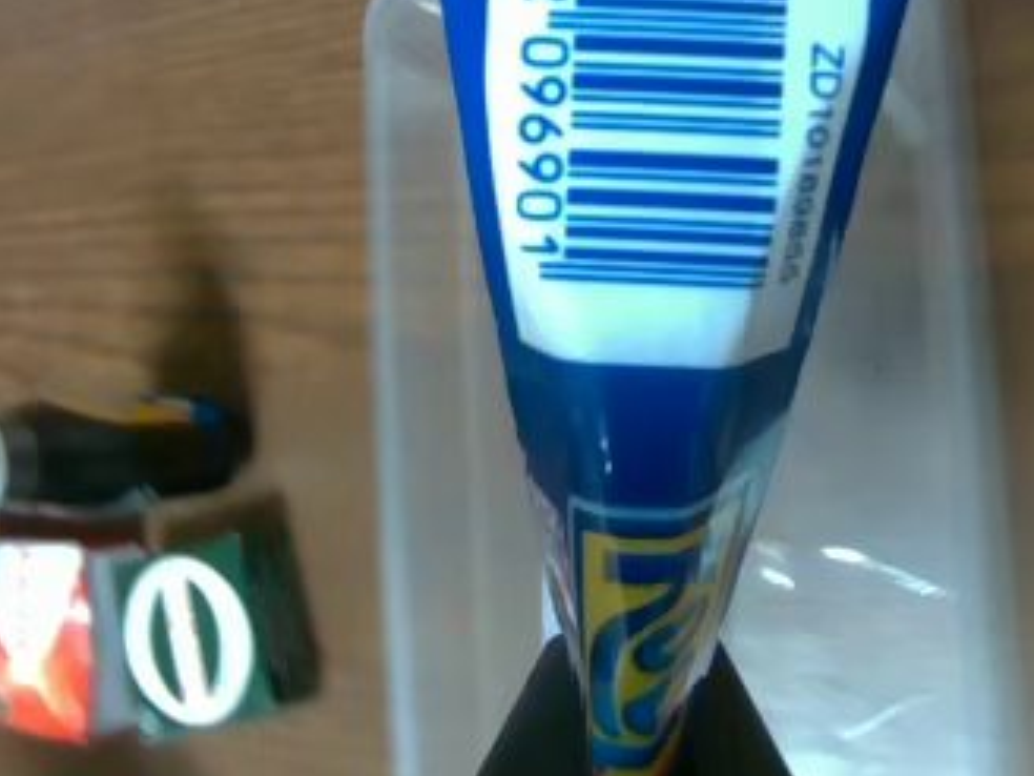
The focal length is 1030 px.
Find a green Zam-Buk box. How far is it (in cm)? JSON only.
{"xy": [219, 654], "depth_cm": 34.6}
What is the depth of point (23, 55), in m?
0.43
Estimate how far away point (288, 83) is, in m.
0.37
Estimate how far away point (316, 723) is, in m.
0.36
